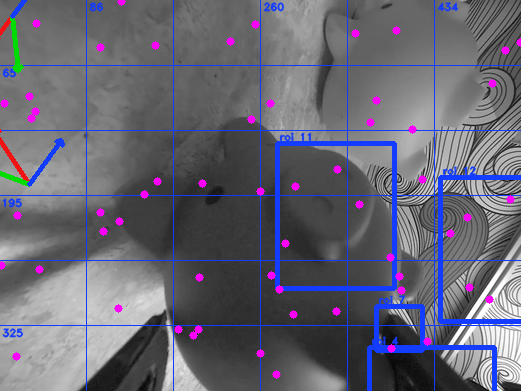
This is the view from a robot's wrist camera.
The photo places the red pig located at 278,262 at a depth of 0.076 m.
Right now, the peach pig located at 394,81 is 0.157 m from the gripper tips.
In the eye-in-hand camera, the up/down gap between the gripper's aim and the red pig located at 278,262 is 0.033 m up.
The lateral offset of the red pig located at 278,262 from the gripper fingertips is 0.002 m to the right.
